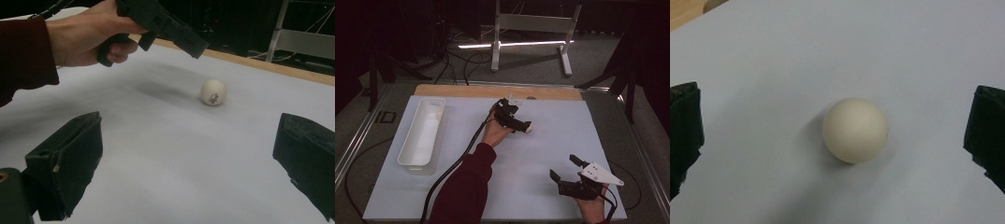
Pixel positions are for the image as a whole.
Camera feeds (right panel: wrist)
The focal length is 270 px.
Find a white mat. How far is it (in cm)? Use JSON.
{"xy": [917, 29], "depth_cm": 25.4}
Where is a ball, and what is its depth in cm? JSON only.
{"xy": [856, 129], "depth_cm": 15.2}
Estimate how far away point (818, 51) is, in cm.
22.9
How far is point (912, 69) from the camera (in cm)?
22.5
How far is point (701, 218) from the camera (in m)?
0.152
